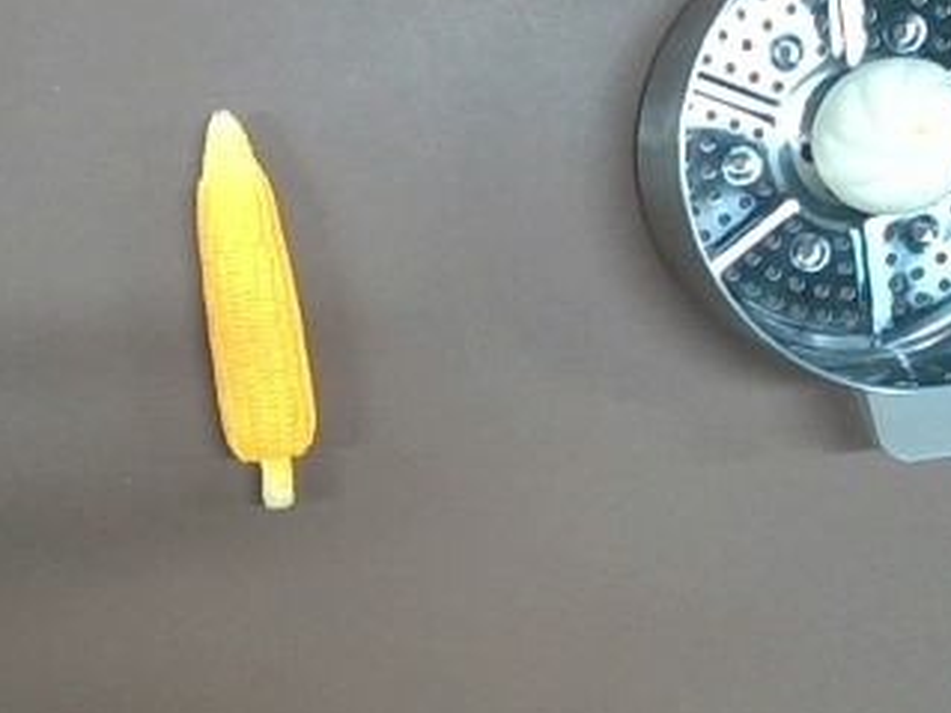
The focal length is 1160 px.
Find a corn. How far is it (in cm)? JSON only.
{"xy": [257, 350], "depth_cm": 58.3}
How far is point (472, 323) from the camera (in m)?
0.623
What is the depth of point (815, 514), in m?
0.638
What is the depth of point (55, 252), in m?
0.618
